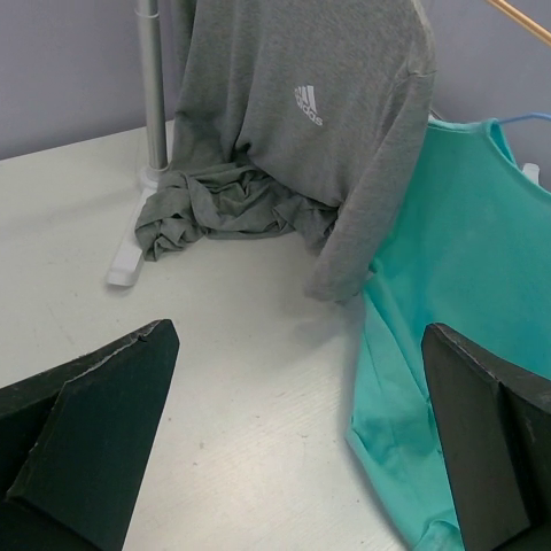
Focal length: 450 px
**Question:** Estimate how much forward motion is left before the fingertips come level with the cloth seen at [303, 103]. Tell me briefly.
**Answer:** Approx. 13.5 inches.

